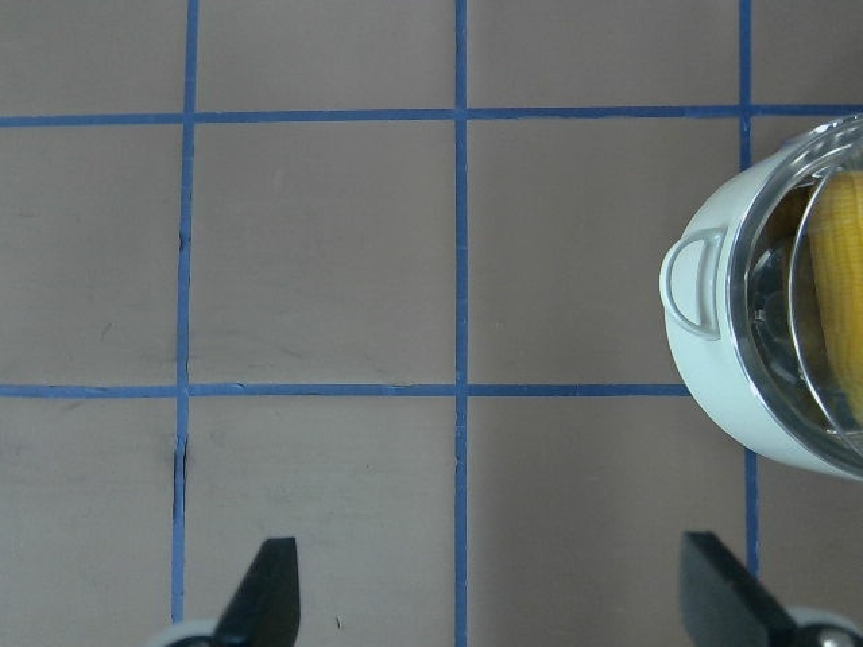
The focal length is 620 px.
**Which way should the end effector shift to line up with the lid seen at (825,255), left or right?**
Right, I think.

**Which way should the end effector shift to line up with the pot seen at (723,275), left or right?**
Right, I think.

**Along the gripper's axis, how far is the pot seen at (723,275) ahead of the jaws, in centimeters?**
Something like 25 cm.

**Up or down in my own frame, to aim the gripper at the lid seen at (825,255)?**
Go up.

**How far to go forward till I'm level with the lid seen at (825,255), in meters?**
0.30 m in the pointing direction.

